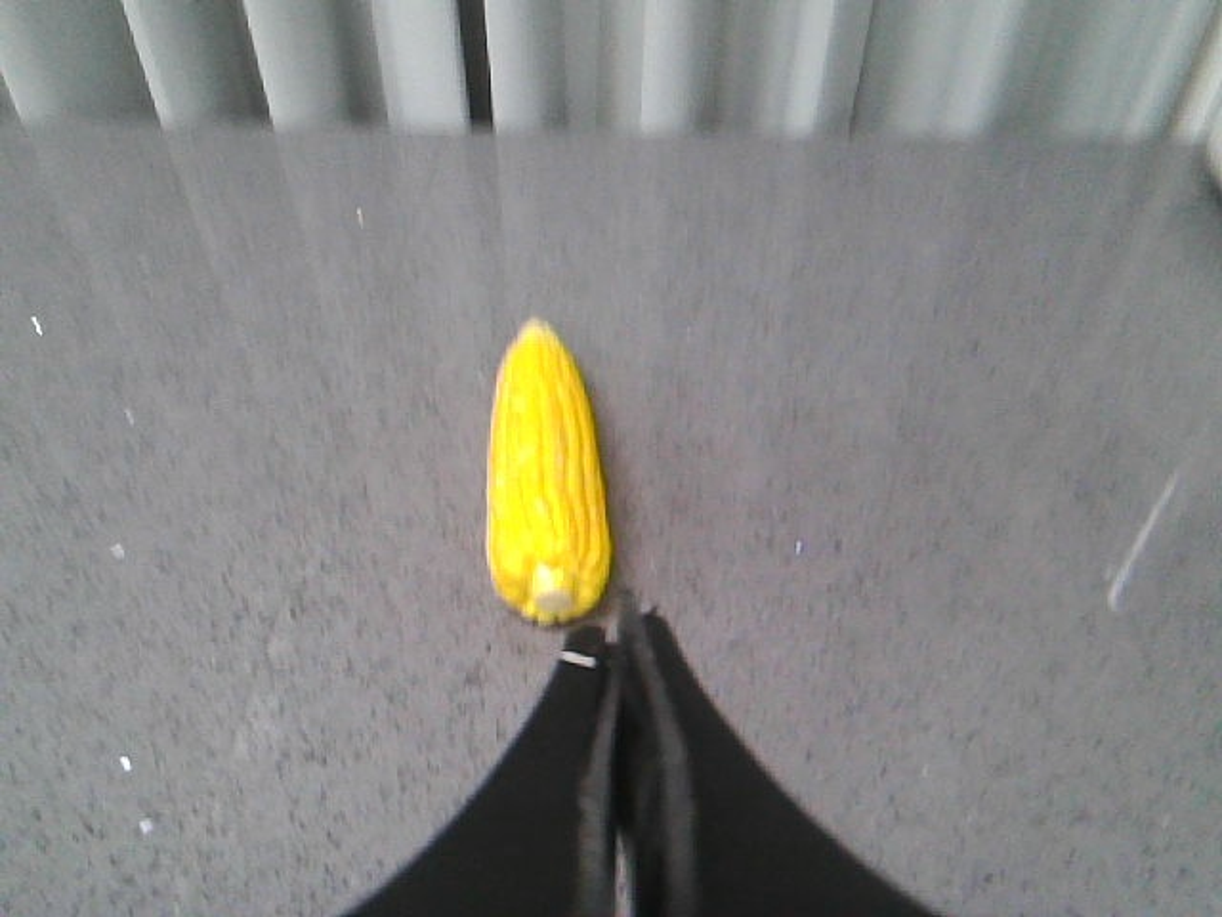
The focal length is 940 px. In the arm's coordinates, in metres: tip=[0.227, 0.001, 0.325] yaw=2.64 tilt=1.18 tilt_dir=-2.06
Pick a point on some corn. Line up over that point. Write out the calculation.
Corn: at (548, 535)
Spot straight below the gripper: below the image
Offset right in the image ~ -0.032 m
Offset up in the image ~ 0.175 m
Image right, in the arm's axes = (cos(yaw), sin(yaw)) = (cos(2.64), sin(2.64)) = (-0.877, 0.481)
Image up, in the arm's axes = (-sin(yaw), cos(yaw)) = (-0.481, -0.877)
Move = offset right * image right + offset up * image up = -0.032 * (-0.877, 0.481) + 0.175 * (-0.481, -0.877) = (-0.056, -0.169) m
New position = tip + move = (0.227, 0.001) + (-0.056, -0.169) = (0.171, -0.168) m
Distance to move = sqrt((-0.056)**2 + (-0.169)**2) = 0.178 m
Lined up already (within 0.02 m)? 0.178 >= 0.02, so no
